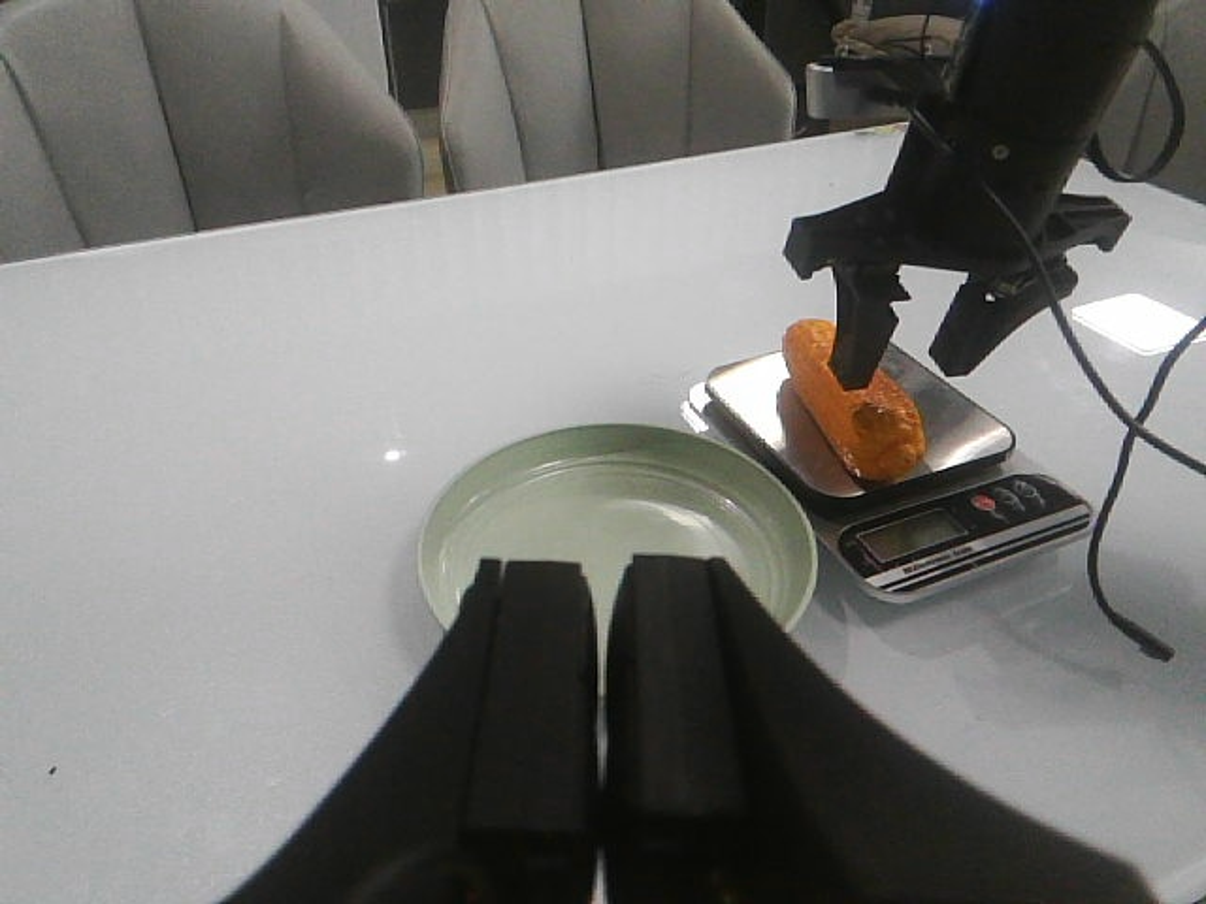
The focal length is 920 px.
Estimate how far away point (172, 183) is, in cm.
108.2
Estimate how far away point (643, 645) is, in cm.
9.7
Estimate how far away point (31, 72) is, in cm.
96.4
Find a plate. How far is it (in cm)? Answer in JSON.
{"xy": [600, 494], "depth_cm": 52.3}
